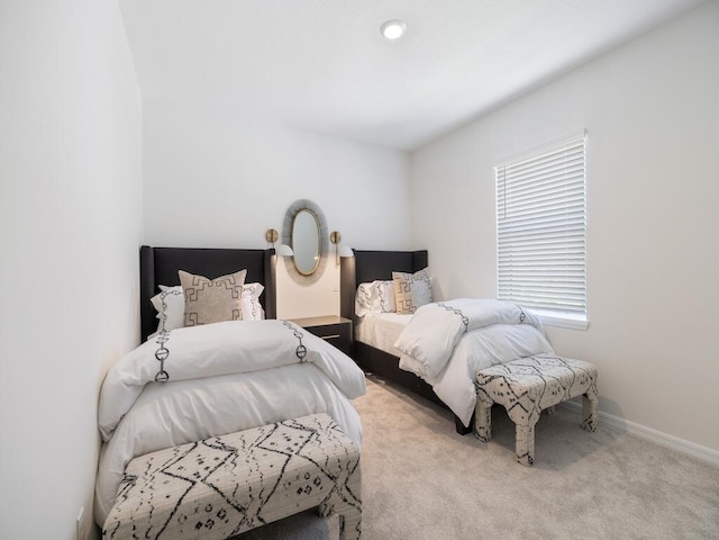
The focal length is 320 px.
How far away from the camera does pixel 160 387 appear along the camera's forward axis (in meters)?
1.36

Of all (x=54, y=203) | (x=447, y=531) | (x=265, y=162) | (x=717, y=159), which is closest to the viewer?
(x=54, y=203)

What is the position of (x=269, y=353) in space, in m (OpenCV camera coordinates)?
(-0.43, 0.39, 1.52)

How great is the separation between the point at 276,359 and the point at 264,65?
2.20 meters

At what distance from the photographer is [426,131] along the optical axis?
3697 millimetres

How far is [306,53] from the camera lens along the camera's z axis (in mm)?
2312

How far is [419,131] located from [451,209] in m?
0.97

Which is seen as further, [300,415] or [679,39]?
[679,39]

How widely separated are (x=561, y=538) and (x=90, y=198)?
237 centimetres

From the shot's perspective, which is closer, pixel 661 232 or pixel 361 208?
pixel 661 232

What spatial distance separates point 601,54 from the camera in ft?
7.84

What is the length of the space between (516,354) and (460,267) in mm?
1423

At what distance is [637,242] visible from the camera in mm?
2242

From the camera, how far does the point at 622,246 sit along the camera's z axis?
2.31 metres

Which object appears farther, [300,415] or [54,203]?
[300,415]

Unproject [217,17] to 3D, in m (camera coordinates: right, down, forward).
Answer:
(-0.87, -1.54, 1.96)

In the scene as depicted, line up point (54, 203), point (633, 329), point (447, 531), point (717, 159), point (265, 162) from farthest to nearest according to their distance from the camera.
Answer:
point (265, 162)
point (633, 329)
point (717, 159)
point (447, 531)
point (54, 203)

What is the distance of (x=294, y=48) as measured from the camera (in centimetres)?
226

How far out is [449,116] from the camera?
3334 millimetres

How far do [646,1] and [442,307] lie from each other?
225 cm

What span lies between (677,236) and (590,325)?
0.82 metres

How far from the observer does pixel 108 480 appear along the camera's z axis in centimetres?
116

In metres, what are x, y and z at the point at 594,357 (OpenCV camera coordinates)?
(1.81, 0.67, 2.48)
